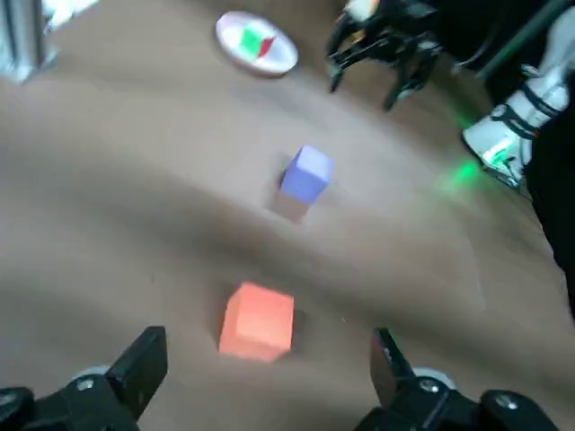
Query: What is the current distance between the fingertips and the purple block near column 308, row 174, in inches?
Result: 16 in.
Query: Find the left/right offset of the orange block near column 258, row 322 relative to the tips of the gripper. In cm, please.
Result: 3 cm left.
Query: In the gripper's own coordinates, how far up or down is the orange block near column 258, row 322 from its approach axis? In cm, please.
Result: 8 cm down.
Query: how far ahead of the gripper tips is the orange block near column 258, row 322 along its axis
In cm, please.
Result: 20 cm.
